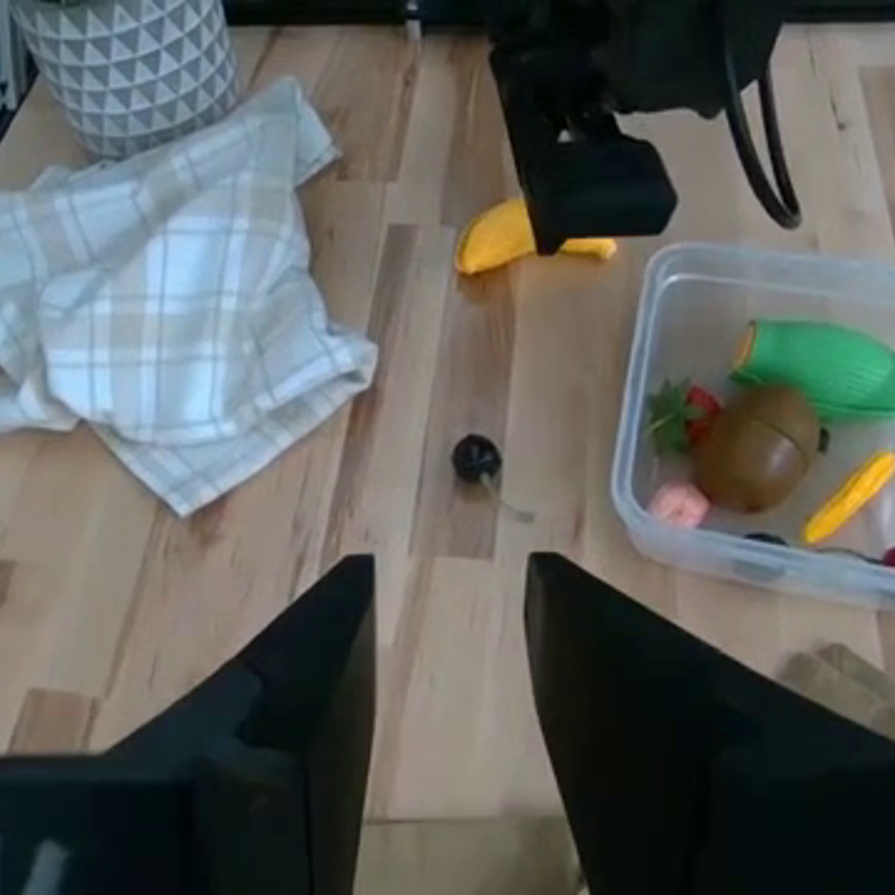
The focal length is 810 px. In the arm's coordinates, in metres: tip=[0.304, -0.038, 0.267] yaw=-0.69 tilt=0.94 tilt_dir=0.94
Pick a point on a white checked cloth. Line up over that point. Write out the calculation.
White checked cloth: pixel (137, 302)
Going straight down, the gripper lands at: (466, 848)
Error right in the image ≈ -0.164 m
Error up in the image ≈ 0.264 m
Image right, in the arm's axes = (cos(yaw), sin(yaw)) = (cos(-0.69), sin(-0.69)) = (0.771, -0.637)
Image up, in the arm's axes = (-sin(yaw), cos(yaw)) = (0.637, 0.771)
Move = error right × image right + error up × image up = -0.164 × (0.771, -0.637) + 0.264 × (0.637, 0.771) = (0.042, 0.308) m
Target = tip + move = (0.304, -0.038) + (0.042, 0.308) = (0.346, 0.270) m
Distance to move = √(0.042² + 0.308²) = 0.311 m
Lined up to begin with (within 0.02 m)? 0.311 ≥ 0.02, so no
